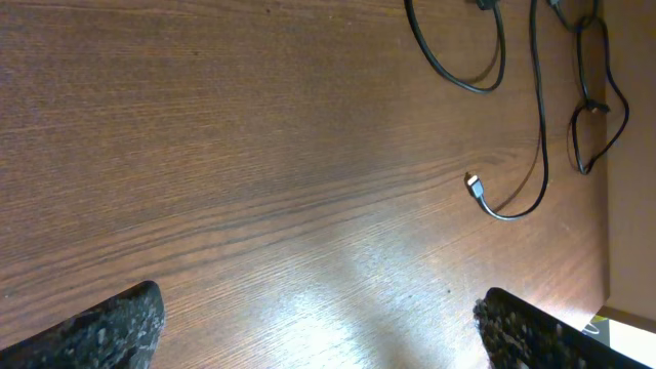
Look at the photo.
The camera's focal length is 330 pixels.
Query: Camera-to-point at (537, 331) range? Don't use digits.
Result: seven centimetres
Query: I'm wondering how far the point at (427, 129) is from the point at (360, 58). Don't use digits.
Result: eleven centimetres
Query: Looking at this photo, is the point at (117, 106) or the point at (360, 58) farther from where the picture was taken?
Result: the point at (360, 58)
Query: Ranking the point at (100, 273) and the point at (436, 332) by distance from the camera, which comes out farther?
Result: the point at (436, 332)
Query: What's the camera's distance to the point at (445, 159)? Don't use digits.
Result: thirty-seven centimetres
